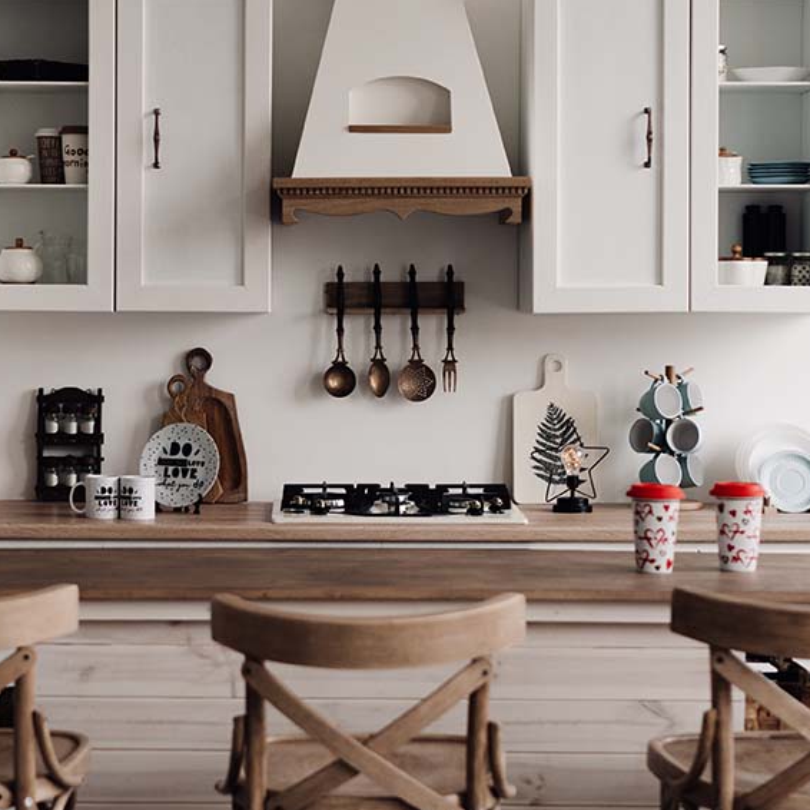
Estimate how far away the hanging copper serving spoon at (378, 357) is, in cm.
427.7
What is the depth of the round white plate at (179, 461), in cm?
423.0
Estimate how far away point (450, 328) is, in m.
4.281
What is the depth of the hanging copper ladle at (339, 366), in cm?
428.1
